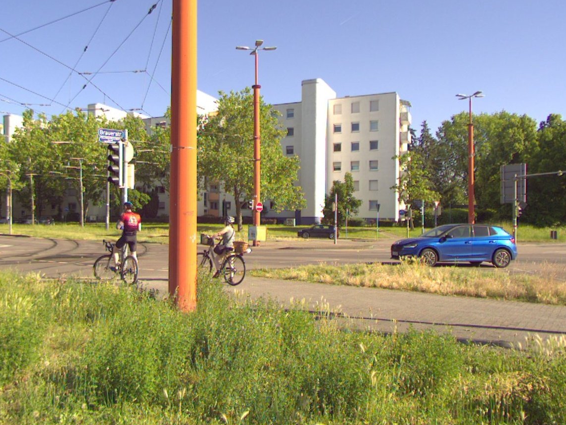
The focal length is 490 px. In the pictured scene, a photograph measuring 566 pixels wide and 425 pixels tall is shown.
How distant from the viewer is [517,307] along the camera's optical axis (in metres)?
9.09

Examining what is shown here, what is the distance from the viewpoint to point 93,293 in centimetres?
738

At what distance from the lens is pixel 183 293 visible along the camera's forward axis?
747 cm

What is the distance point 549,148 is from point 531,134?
727 inches

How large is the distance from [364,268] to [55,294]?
7765mm

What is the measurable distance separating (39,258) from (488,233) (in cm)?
1669

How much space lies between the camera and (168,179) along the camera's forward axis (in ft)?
24.5

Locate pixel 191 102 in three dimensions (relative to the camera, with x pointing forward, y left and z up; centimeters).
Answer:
(762, 146, 167)

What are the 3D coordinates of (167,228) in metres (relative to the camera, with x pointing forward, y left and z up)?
(7.45, 1.81, -0.25)

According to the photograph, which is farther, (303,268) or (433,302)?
(303,268)

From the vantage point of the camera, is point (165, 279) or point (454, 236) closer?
point (165, 279)

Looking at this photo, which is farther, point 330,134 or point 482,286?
point 330,134

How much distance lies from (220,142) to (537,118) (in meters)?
58.0

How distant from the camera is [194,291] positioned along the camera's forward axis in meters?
7.85

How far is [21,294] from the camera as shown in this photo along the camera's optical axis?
737cm

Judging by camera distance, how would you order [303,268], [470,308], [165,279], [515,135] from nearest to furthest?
[165,279] → [470,308] → [303,268] → [515,135]

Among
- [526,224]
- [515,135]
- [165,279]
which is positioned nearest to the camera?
[165,279]

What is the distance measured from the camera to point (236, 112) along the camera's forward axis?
57.0 metres

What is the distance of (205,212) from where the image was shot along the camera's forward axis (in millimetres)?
76787

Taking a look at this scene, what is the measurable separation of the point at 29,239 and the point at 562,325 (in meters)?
30.6

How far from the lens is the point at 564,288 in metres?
10.7

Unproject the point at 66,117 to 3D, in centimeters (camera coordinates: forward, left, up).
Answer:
(5887, 2744, 1170)

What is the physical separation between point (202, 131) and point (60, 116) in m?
20.3
